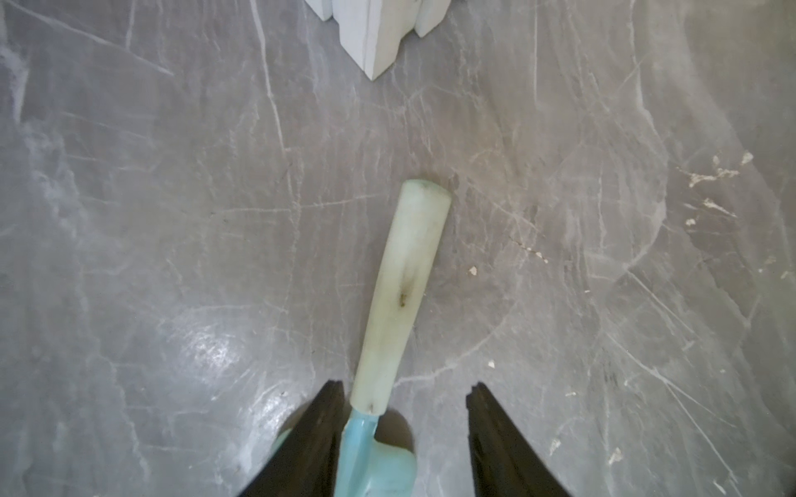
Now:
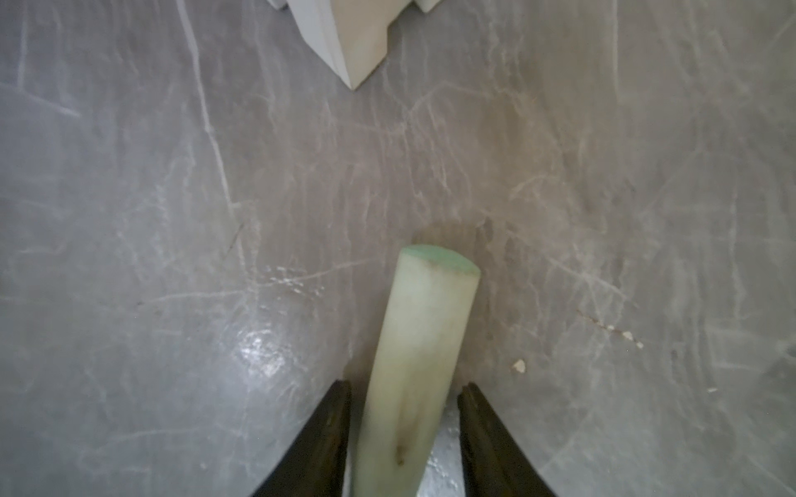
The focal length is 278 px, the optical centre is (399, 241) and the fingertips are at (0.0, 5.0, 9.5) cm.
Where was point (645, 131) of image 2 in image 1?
[551, 128]
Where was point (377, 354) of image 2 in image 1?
[387, 242]
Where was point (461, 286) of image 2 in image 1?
[441, 201]
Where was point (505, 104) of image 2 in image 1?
[469, 102]
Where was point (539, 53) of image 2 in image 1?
[490, 72]
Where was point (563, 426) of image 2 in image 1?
[499, 311]
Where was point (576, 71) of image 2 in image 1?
[512, 86]
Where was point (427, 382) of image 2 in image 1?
[420, 256]
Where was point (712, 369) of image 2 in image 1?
[587, 278]
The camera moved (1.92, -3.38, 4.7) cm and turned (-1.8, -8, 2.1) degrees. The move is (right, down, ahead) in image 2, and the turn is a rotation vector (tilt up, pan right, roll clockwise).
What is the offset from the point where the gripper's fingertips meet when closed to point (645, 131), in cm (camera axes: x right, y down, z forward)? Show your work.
Same point in image 1: (551, 128)
Lens distortion: small
Without the rotation = (551, 128) rotated by (1.8, 8, -2.1) degrees = (604, 100)
Parallax in x = 604 - 645 = -41 px
Pixels from centre = 604 - 399 = 205 px
Depth = (focal length * move right - pixels from centre * move ahead) / parallax = (278 * 1.92 - 205 * 4.7) / (-41) = (533.76 - 963.5) / (-41) = -429.74 / (-41) = 10.5 cm
Right of the camera ≈ 9.3 cm
Down from the camera ≈ -3.9 cm
Offset = (right, down, depth) - fingertips = (9.3, -3.9, 10.5) - (0.0, 5.0, 9.5) = (9.3, -8.9, 1.0) cm
Between the fingers? no
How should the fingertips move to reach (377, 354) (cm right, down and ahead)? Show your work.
Same point in image 1: (387, 242)
Lens distortion: small
Without the rotation = (387, 242) rotated by (1.8, 8, -2.1) degrees = (426, 233)
Parallax in y = 233 - 354 = -121 px
Pixels from centre = 233 - 241 = -8 px
Depth = (focal length * move down - pixels from centre * move ahead) / parallax = (278 * (-3.38) - (-8) * 4.7) / (-121) = (-939.64 - (-37.6)) / (-121) = -902.04 / (-121) = 7.5 cm
Right of the camera ≈ -0.6 cm
Down from the camera ≈ 2.8 cm
Offset = (right, down, depth) - fingertips = (-0.6, 2.8, 7.5) - (0.0, 5.0, 9.5) = (-0.6, -2.2, -2.0) cm
Between the fingers? no
